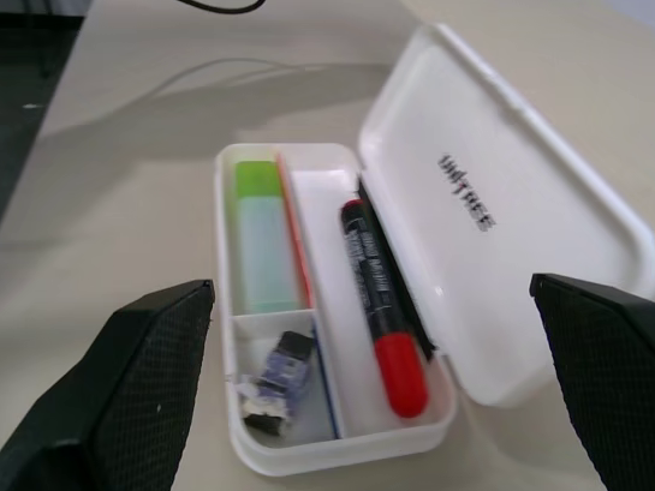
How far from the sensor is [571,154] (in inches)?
6.36

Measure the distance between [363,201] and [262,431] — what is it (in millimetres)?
143

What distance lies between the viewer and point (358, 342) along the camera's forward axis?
0.696 ft

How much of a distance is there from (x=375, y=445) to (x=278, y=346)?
5.5 cm

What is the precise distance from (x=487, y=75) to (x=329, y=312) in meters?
0.13

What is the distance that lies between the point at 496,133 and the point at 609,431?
0.15 m

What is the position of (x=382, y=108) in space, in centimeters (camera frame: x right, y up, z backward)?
(3.3, 8.2, -28.7)

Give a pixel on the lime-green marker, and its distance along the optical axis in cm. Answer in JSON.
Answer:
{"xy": [261, 237], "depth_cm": 23.7}

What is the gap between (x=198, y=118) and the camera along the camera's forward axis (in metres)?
0.35

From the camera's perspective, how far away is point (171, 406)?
76 mm

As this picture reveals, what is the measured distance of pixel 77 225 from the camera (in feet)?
0.83

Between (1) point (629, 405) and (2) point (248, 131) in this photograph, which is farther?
(2) point (248, 131)

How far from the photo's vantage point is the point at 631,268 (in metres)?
0.14

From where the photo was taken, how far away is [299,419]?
7.18 inches

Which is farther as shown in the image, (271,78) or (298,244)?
(271,78)

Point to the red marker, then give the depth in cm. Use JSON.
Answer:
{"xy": [382, 307], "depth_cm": 20.4}

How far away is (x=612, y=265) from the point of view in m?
0.14

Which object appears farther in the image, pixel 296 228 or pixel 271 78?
pixel 271 78

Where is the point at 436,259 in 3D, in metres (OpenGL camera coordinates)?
(0.051, -0.007, -0.219)
